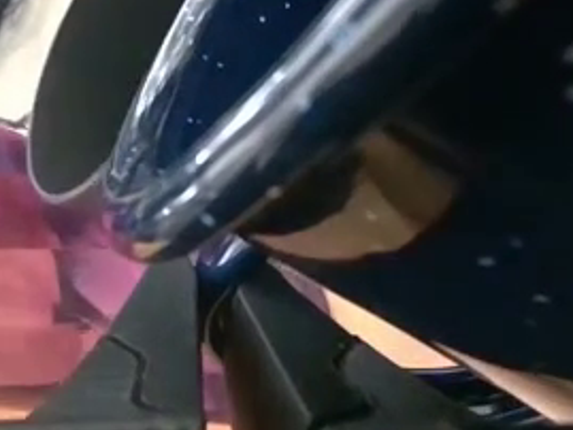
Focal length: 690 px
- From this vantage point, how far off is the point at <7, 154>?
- 18.2 cm
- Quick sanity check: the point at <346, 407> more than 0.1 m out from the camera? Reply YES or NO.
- NO
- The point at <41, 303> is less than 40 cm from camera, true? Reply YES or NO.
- YES
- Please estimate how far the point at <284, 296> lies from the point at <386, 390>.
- 2.5 cm
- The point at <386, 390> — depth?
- 6.8 cm
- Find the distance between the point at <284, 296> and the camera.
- 9.0 cm
